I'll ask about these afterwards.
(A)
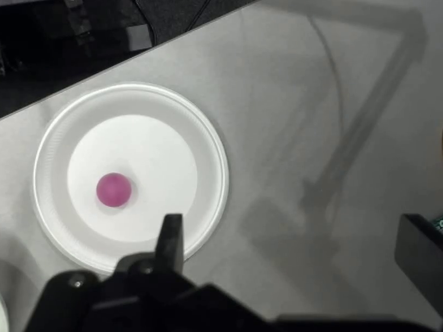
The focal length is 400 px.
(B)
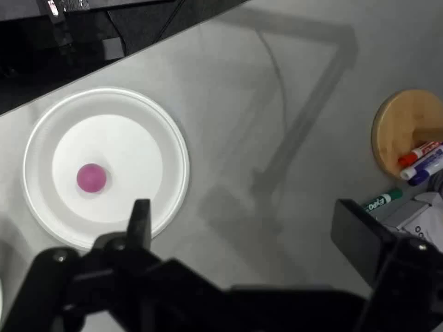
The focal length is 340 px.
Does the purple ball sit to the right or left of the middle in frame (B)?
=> left
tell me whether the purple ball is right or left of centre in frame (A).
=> left
